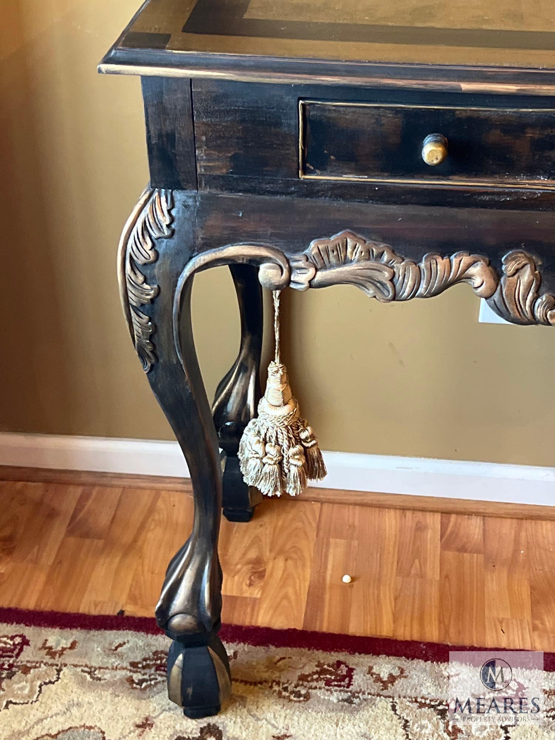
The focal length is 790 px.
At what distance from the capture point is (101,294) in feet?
4.05

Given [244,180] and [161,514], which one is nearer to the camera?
[244,180]

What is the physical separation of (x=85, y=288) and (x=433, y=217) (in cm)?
69

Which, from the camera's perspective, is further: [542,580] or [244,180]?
[542,580]

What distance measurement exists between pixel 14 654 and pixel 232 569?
1.10ft

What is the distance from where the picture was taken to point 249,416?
4.01ft

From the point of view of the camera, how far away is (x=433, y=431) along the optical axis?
129 cm

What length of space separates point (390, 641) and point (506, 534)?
0.30m

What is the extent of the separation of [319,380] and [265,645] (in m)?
0.41

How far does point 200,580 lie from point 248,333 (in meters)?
0.40

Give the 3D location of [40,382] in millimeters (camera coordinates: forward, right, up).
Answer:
(1326, -399, -21)

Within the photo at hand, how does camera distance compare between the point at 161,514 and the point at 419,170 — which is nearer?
the point at 419,170

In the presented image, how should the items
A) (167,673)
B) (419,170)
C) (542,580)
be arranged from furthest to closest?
1. (542,580)
2. (167,673)
3. (419,170)

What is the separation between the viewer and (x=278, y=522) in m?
1.31

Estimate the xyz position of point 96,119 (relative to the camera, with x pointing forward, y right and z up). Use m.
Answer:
(1.08, -0.25, 0.35)

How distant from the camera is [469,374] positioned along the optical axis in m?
1.23

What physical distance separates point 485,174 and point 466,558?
2.46 ft

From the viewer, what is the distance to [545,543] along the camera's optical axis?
128cm

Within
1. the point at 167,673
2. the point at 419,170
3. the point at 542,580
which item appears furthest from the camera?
the point at 542,580

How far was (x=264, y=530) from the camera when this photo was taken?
4.25 ft

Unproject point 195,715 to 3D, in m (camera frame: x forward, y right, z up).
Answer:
(1.03, -0.11, -0.45)

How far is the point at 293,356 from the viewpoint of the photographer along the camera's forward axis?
125 cm

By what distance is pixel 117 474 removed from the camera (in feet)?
4.59
